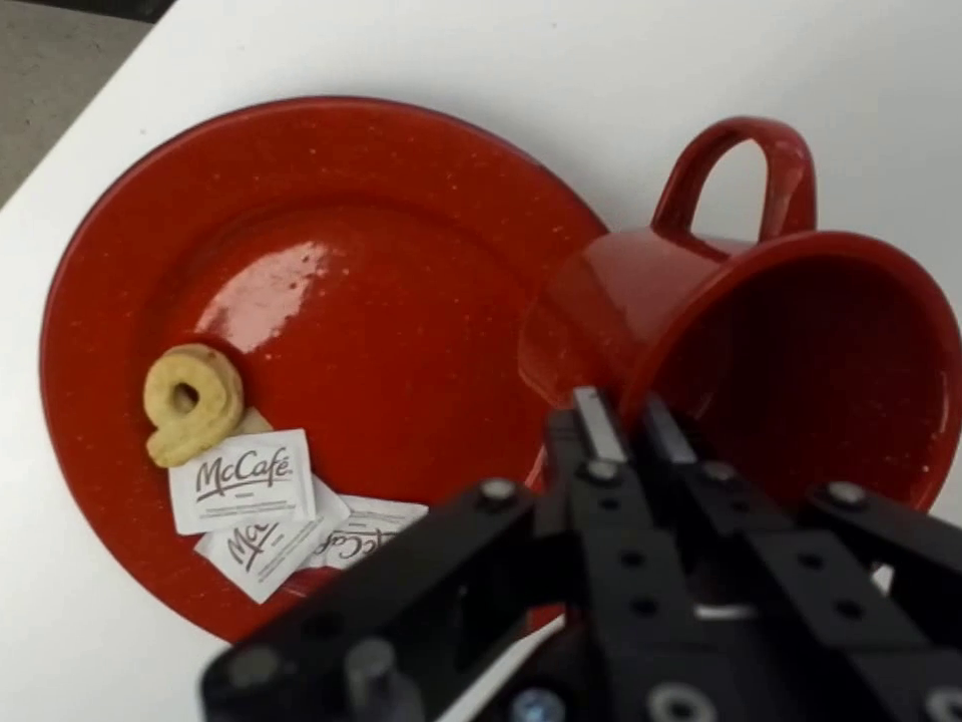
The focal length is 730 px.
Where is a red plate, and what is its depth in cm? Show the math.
Location: (337, 237)
Edges: (207, 123), (416, 501)
Size in pixels = √((416 - 207)² + (501 - 123)²) = 432 px
True size ≈ 18.2 cm
Distance from the camera = focal length × true size / size in pixels = 730 × 18.2 / 432 = 30.8 cm
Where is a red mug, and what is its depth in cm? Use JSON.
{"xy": [786, 332], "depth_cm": 22.5}
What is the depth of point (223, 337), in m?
0.316
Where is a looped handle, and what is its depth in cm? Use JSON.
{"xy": [791, 171], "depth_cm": 17.9}
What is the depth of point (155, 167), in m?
0.274
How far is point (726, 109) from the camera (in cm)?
28.6
